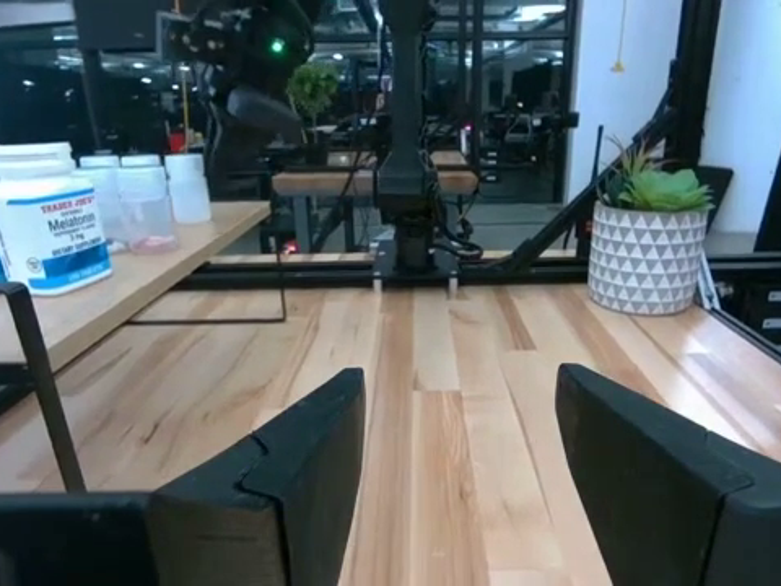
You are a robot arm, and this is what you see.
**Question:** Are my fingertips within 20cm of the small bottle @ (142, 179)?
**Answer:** no

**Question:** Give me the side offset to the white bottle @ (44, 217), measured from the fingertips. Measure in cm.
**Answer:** left: 21.3

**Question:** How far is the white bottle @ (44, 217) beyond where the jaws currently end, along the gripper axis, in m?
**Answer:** 0.190

